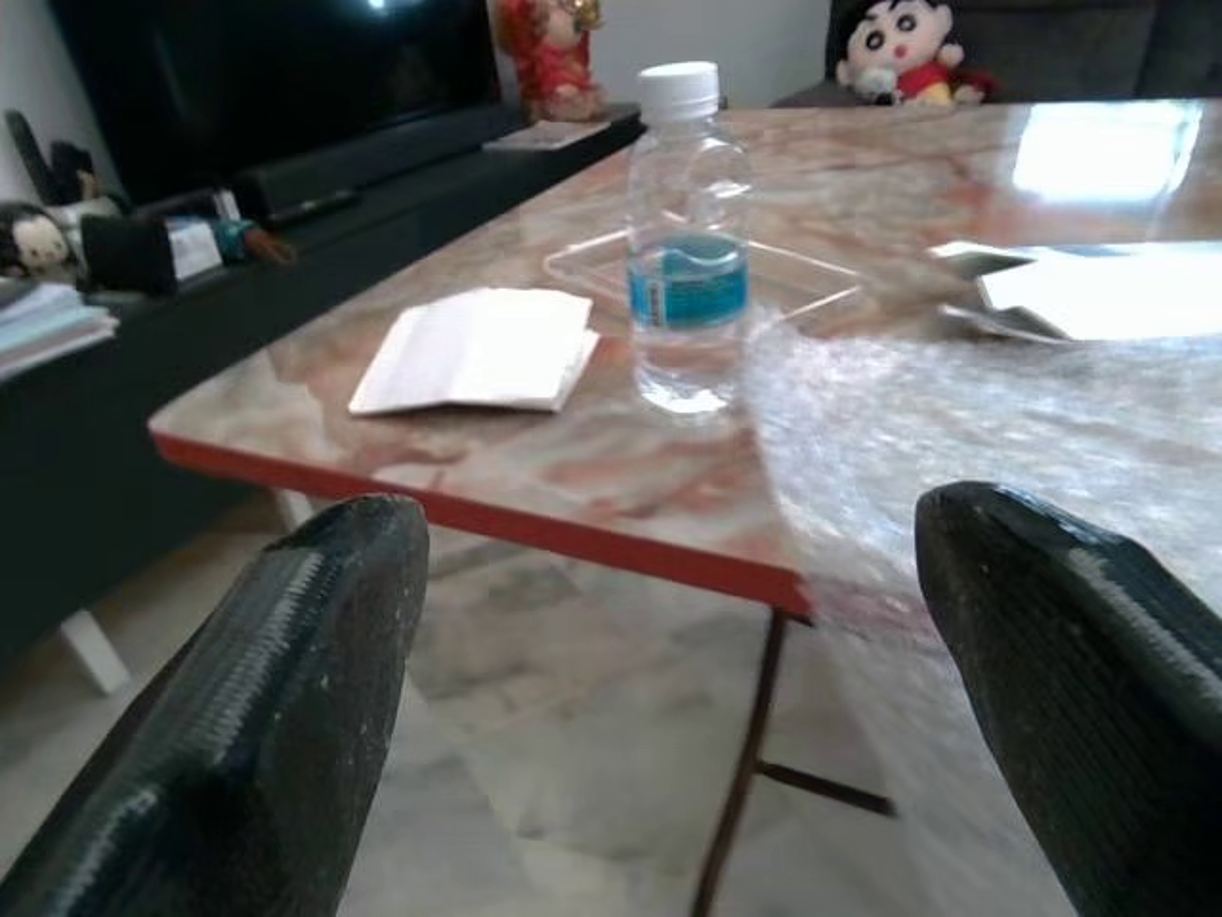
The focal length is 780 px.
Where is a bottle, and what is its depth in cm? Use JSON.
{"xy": [690, 172], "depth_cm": 29.9}
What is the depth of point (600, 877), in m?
0.865
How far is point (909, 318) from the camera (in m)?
0.392
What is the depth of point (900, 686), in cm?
22.3
